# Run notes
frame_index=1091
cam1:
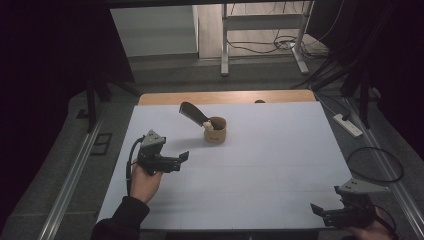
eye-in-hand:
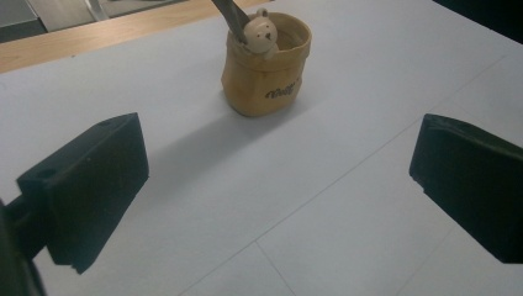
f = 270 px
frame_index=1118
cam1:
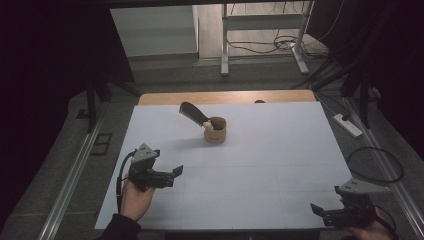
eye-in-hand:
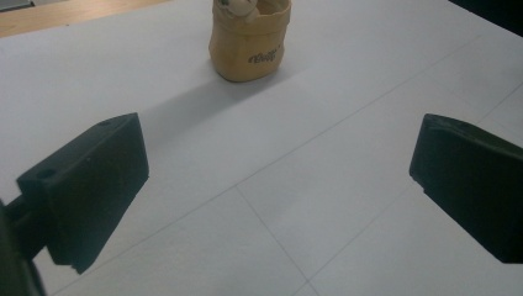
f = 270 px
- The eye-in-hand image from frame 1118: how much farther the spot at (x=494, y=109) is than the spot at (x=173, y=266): 0.145 meters.
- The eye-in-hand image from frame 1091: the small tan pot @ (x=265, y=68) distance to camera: 0.232 meters.
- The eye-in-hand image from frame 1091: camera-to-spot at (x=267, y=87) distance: 0.249 meters.
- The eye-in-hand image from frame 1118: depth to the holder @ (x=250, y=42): 0.261 meters.
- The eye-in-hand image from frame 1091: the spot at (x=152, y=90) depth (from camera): 0.293 meters.
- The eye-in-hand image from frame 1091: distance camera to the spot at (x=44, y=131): 0.247 meters.
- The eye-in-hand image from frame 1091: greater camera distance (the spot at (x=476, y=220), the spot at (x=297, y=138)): The spot at (x=297, y=138).
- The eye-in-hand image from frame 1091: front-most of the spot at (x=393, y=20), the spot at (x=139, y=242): The spot at (x=139, y=242).
